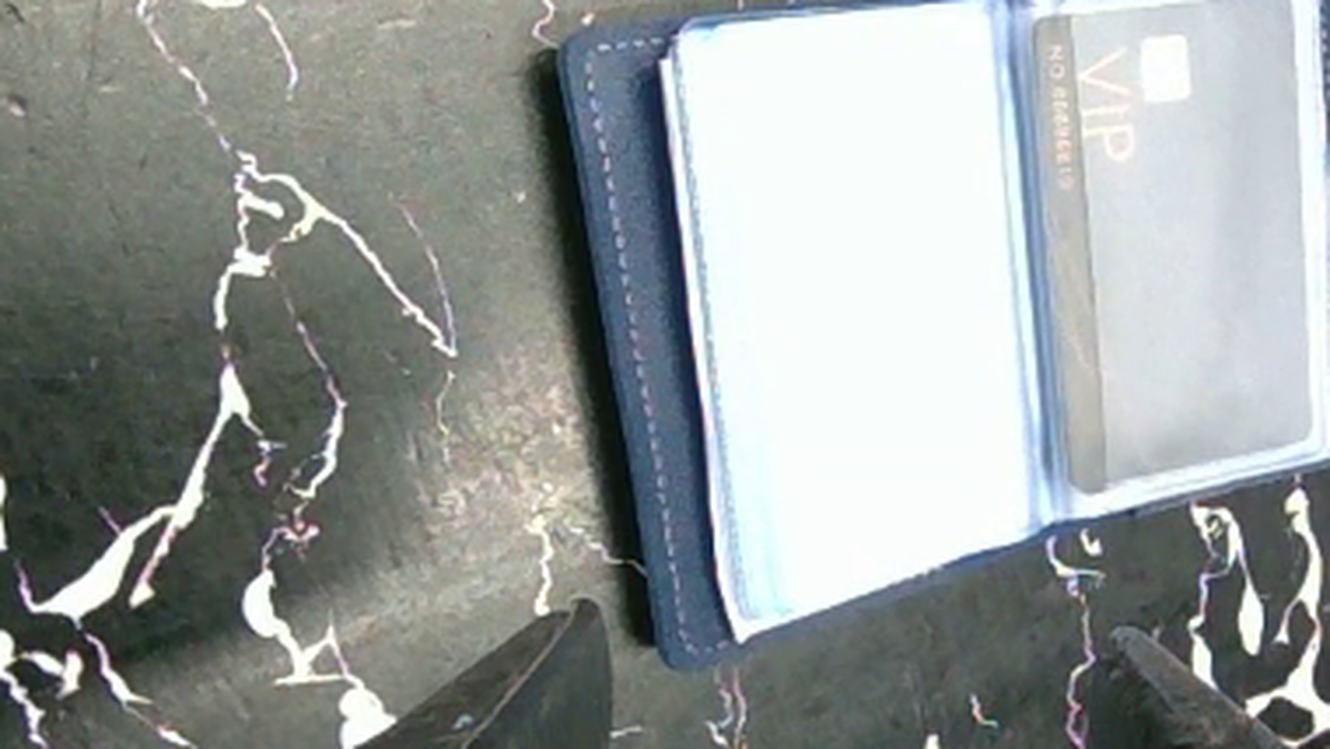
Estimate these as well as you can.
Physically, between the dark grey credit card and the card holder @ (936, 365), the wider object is the card holder.
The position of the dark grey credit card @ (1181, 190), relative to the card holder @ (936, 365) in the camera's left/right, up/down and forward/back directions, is 5 cm to the right, 3 cm up and 2 cm forward.
